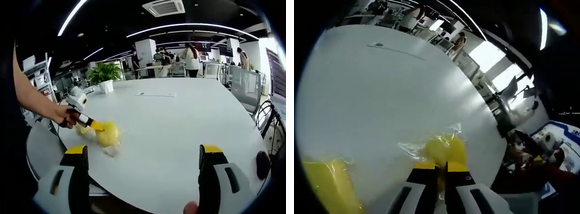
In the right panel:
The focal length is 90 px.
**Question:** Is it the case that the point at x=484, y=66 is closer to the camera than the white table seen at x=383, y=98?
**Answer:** no

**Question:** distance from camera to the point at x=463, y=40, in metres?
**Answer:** 2.101 metres

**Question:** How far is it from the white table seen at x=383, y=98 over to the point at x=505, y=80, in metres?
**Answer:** 3.646 metres

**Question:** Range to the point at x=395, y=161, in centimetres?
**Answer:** 11.6 centimetres

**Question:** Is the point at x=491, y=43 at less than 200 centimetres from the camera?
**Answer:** no

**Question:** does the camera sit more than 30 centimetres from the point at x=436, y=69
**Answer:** yes

